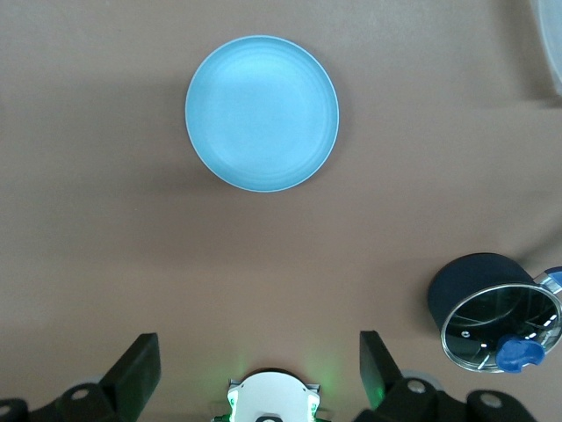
Q: How far vertically does the light blue plate near <262, 113> sit from the gripper's forward line, in the gripper's own frame? Reply in plain English.
A: Offset is 157 mm up.
Q: The light blue plate near <262, 113> — depth? Reply in plain English.
A: Somewhere near 456 mm.
